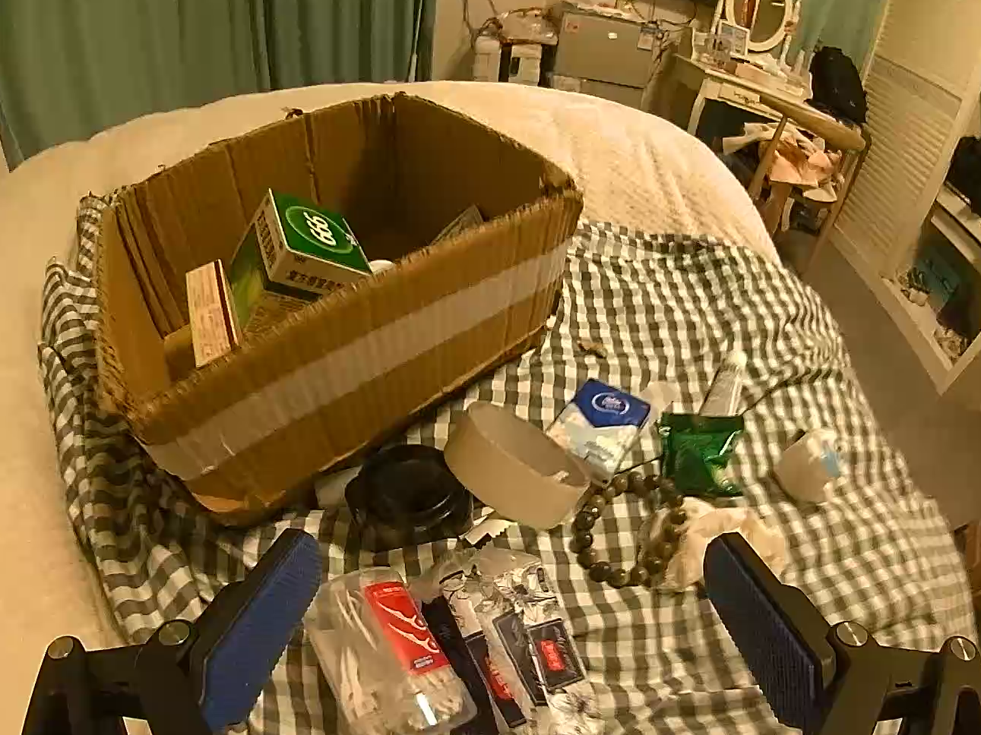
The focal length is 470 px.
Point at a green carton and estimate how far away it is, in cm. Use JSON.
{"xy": [308, 238], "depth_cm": 28.8}
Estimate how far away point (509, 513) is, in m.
0.238
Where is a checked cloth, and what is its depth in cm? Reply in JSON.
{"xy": [719, 306], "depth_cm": 42.6}
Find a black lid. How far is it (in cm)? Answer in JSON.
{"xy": [407, 497], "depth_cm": 25.9}
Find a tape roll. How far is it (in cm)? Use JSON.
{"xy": [514, 466], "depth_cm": 23.3}
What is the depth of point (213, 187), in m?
0.282
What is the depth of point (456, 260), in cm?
21.7
